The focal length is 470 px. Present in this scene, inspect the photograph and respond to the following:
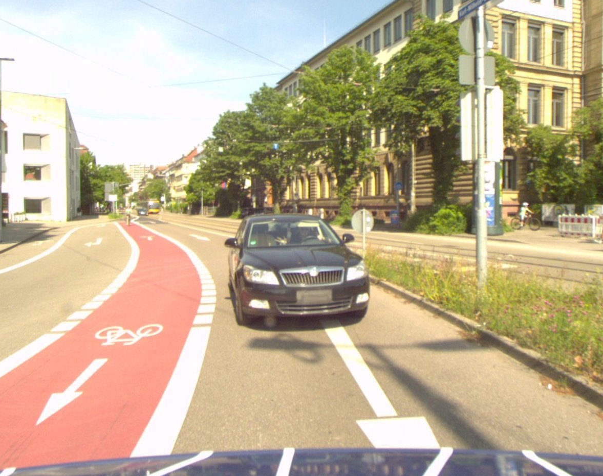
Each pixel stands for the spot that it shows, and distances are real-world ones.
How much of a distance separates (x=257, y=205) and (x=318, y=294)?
6438 centimetres

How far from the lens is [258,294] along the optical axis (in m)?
5.75

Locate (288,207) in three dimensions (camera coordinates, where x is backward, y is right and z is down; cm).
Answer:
(-6561, -179, -437)

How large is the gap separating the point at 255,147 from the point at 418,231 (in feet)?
87.1

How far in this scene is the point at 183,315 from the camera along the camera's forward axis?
7.46m

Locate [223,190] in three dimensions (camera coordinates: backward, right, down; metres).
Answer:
(-78.10, -13.12, -8.01)

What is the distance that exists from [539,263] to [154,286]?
34.3ft

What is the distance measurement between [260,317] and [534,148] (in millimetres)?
31208

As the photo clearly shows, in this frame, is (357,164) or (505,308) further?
(357,164)

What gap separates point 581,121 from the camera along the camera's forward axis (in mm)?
28170

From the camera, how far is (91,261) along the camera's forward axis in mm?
15382

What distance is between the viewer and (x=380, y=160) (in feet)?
144

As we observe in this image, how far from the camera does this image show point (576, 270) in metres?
12.1

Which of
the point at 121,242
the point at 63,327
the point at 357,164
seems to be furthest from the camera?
the point at 357,164

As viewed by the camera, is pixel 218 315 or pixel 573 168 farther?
pixel 573 168

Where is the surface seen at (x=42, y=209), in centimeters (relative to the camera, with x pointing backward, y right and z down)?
(-5010, -2831, -311)

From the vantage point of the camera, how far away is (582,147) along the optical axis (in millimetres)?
34946

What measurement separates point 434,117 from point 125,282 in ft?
58.3

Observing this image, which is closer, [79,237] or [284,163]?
[79,237]

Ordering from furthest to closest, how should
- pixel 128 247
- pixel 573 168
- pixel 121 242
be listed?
1. pixel 573 168
2. pixel 121 242
3. pixel 128 247

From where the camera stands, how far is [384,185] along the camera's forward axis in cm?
4347

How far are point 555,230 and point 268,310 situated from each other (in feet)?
89.4

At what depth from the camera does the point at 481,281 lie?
672 centimetres
